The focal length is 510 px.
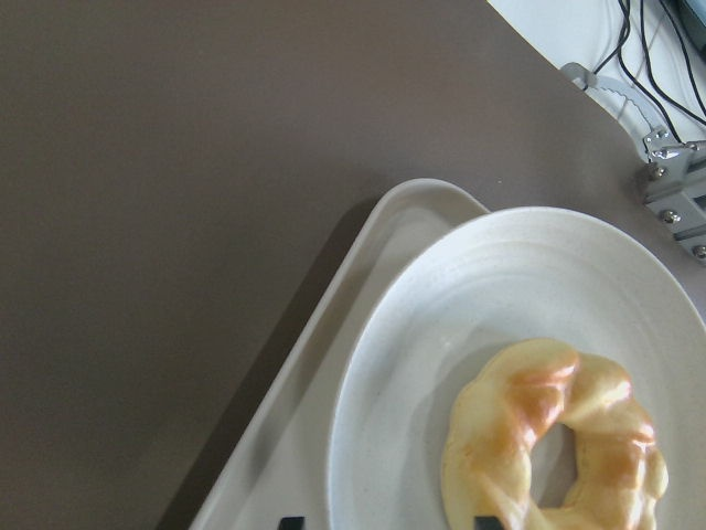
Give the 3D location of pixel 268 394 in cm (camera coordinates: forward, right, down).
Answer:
(17.4, -2.9, 4.3)

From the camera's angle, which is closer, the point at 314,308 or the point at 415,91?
the point at 314,308

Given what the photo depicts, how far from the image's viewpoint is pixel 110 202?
166 mm

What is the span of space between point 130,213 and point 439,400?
0.13 metres

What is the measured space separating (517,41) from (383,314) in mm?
184

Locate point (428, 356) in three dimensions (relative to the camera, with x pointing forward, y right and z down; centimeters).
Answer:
(19.9, 2.9, 3.4)

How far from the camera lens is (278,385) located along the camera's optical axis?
0.576 ft

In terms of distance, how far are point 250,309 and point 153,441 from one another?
51 mm

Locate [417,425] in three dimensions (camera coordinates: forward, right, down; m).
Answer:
(0.190, 0.024, 0.058)

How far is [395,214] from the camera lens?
0.21 metres

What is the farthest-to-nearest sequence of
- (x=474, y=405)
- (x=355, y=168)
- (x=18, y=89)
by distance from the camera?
1. (x=355, y=168)
2. (x=474, y=405)
3. (x=18, y=89)

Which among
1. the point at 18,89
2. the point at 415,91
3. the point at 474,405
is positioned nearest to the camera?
the point at 18,89

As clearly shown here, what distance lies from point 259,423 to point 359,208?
9.1 cm

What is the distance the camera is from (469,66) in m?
0.26

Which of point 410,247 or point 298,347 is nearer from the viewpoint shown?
point 298,347

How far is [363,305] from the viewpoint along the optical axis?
0.646 feet

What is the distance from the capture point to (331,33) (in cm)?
22.2

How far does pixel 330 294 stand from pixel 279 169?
2.03 inches

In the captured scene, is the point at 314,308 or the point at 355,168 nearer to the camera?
the point at 314,308

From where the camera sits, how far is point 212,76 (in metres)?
0.19

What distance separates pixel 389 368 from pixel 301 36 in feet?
0.46

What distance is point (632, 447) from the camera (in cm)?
20.5

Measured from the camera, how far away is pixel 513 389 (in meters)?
0.19
